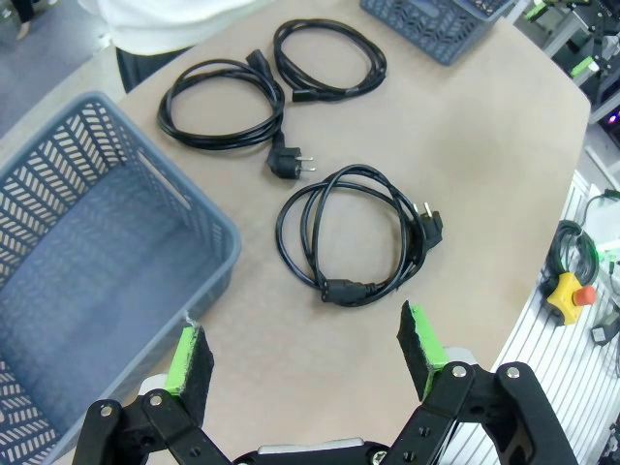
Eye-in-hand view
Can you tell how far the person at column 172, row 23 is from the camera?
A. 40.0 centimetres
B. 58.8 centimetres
A
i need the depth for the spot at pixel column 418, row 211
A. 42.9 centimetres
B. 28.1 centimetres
A
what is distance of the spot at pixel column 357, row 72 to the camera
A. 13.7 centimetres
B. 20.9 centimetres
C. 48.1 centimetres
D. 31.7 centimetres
C
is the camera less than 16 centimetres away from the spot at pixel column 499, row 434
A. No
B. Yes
B
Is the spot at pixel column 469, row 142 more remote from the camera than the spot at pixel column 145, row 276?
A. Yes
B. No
A
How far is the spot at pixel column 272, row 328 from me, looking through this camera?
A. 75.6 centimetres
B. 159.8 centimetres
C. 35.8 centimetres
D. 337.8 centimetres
C
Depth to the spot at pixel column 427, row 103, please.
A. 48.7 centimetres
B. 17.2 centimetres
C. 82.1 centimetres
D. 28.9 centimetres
A
